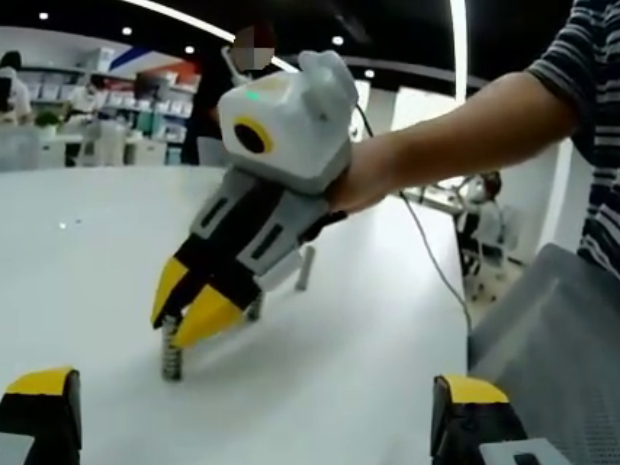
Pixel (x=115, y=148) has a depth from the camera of 228 cm.
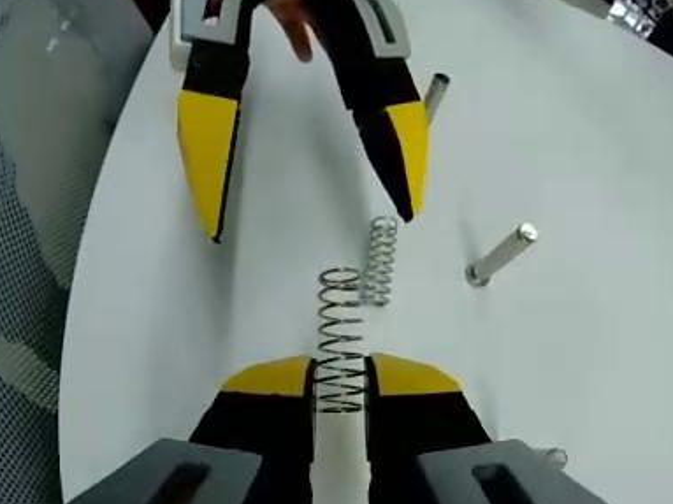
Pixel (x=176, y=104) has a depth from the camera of 24 cm.
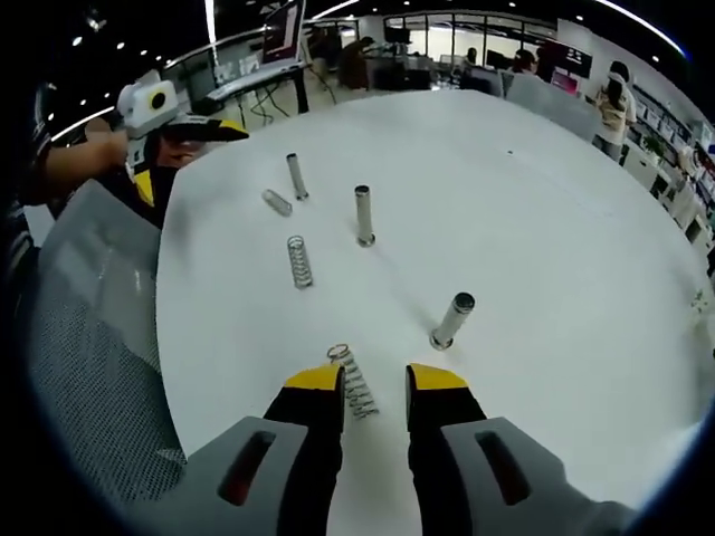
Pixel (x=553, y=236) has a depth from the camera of 22 cm.
